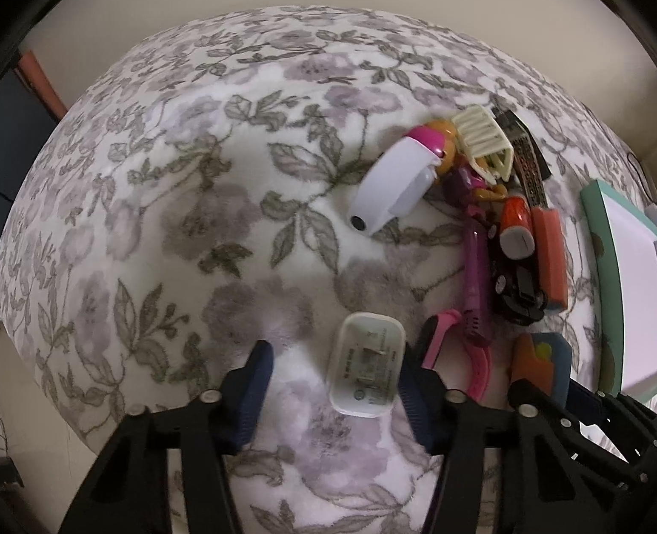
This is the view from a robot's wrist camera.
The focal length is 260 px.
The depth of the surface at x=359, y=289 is 14.5cm.
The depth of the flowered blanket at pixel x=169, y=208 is 16.3cm.
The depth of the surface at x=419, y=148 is 11.9cm.
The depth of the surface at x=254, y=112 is 19.0cm.
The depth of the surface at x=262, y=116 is 18.8cm.
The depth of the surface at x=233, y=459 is 11.4cm.
